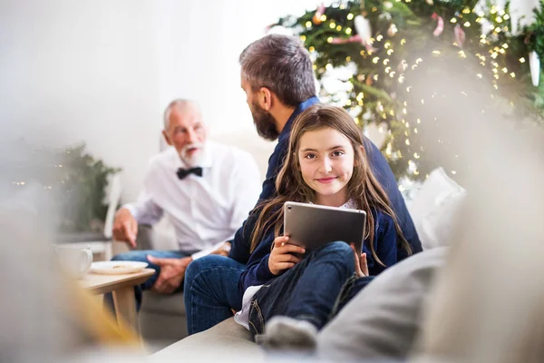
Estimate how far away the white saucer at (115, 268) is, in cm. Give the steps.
Edge pixels: (89, 267), (146, 267)
Real size ≈ 12.9 cm
Size in pixels = 146 − 89 = 57 px
Focal length ≈ 630 px
Distance from the camera = focal length × real size / size in pixels = 630 × 12.9 / 57 = 142.6 cm
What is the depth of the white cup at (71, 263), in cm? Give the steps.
Edge pixels: (56, 254), (92, 254)
Real size ≈ 7.4 cm
Size in pixels = 92 − 56 = 36 px
Distance from the camera = focal length × real size / size in pixels = 630 × 7.4 / 36 = 129.5 cm
